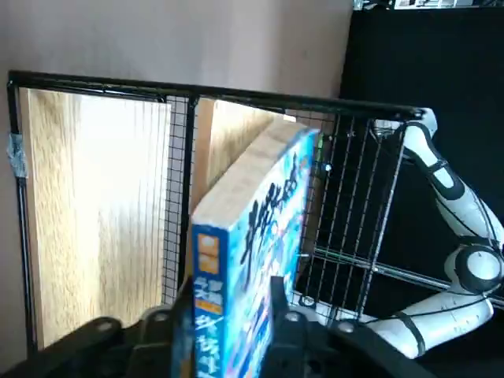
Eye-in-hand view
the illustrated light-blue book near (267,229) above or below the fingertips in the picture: above
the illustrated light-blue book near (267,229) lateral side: right
